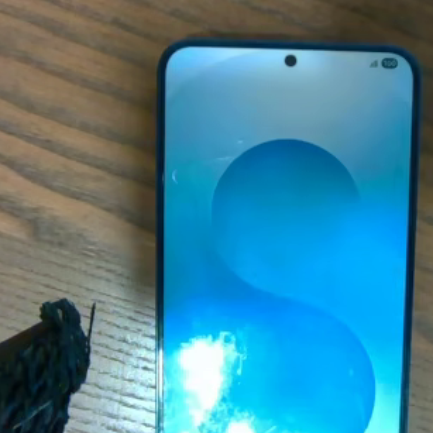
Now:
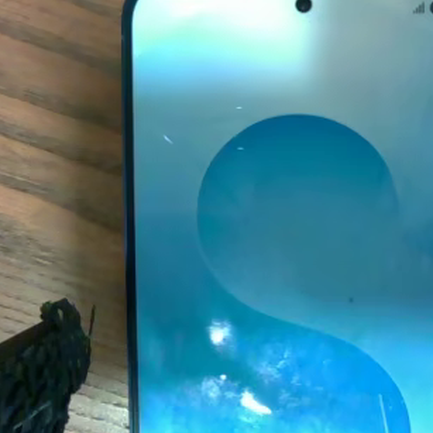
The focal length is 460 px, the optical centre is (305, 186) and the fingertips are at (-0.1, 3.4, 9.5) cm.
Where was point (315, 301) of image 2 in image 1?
[299, 279]
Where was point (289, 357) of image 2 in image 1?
[280, 323]
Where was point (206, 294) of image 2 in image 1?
[218, 276]
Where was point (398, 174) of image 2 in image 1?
[359, 182]
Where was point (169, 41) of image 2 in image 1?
[192, 87]
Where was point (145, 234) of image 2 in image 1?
[173, 230]
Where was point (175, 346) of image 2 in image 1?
[194, 316]
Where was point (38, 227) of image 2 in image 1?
[87, 226]
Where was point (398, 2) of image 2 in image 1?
[358, 59]
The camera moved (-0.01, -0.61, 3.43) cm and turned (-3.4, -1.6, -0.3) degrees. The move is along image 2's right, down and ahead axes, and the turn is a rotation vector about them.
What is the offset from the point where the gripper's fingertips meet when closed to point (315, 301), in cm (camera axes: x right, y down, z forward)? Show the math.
Same point in image 1: (299, 279)
Lens distortion: small
Without the rotation = (299, 279) rotated by (3.4, 1.6, 0.3) degrees = (311, 251)
Parallax in y = 251 − 301 = -50 px
Pixels from centre = 251 − 186 = 65 px
Depth = (focal length × move down − pixels from centre × move ahead) ÷ parallax = (460 × (-0.61) − 65 × 3.43) ÷ (-50) = (-280.6 − 222.95) ÷ (-50) = -503.55 ÷ (-50) = 10.1 cm
Right of the camera = (x − centre x) × depth ÷ focal length = (315 − 305) × 10.1 ÷ 460 = 0.2 cm
Down from the camera = (y − centre y) × depth ÷ focal length = (301 − 186) × 10.1 ÷ 460 = 2.5 cm
From the fingertips = (right, down, depth) − fingertips = (0.2, 2.5, 10.1) − (-0.1, 3.4, 9.5) = (0.3, -0.9, 0.6) cm
Between the fingers? maybe
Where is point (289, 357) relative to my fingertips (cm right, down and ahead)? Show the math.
Same point in image 1: (280, 323)
Lens distortion: small
Without the rotation = (280, 323) rotated by (3.4, 1.6, 0.3) degrees = (293, 294)
Parallax in y = 294 − 357 = -63 px
Pixels from centre = 294 − 186 = 108 px
Depth = (focal length × move down − pixels from centre × move ahead) ÷ parallax = (460 × (-0.61) − 108 × 3.43) ÷ (-63) = (-280.6 − 370.44) ÷ (-63) = -651.04 ÷ (-63) = 10.3 cm
Right of the camera = (x − centre x) × depth ÷ focal length = (289 − 305) × 10.3 ÷ 460 = -0.4 cm
Down from the camera = (y − centre y) × depth ÷ focal length = (357 − 186) × 10.3 ÷ 460 = 3.8 cm
From the fingertips = (right, down, depth) − fingertips = (-0.4, 3.8, 10.3) − (-0.1, 3.4, 9.5) = (-0.3, 0.4, 0.8) cm
Between the fingers? yes
